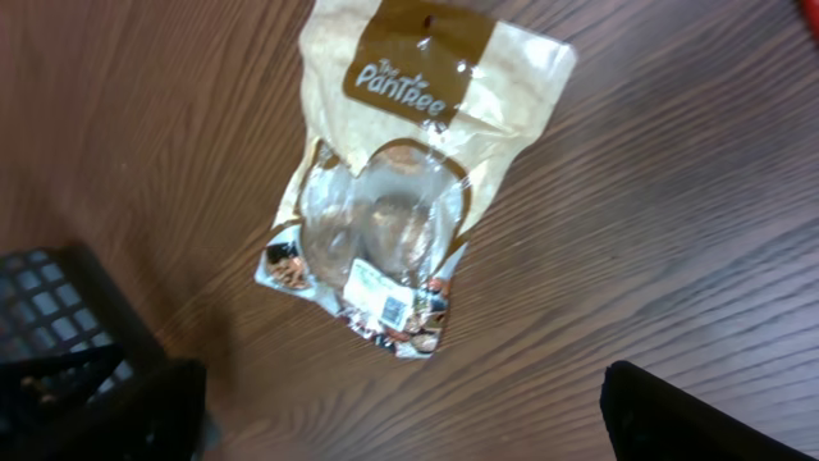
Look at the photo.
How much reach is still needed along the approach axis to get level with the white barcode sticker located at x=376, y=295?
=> about 16.6 cm
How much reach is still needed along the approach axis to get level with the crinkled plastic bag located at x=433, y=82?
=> about 16.2 cm
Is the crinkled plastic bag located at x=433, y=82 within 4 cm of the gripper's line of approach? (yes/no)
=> no
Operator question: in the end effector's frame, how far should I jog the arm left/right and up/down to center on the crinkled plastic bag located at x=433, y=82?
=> right: 1.4 cm, up: 5.0 cm
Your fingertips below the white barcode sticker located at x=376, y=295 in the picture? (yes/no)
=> yes
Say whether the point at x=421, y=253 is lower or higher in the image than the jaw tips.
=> higher
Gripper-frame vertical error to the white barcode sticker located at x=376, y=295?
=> down: 8.7 cm
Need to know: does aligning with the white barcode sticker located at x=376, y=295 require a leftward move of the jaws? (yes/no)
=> yes
